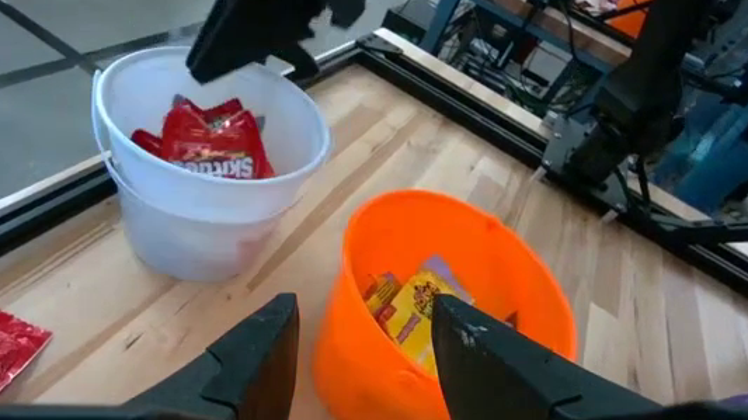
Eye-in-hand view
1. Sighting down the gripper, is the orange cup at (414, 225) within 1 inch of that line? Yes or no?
no
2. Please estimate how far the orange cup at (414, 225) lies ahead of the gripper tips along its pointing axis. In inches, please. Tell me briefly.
Estimated 8.0 inches.
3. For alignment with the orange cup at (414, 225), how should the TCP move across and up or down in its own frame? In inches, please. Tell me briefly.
Shift 1.9 inches to the right and 1.7 inches down.
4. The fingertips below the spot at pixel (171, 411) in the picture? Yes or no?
No.
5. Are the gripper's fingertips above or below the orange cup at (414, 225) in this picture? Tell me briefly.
The gripper's fingertips appear below the orange cup at (414, 225) in the picture.
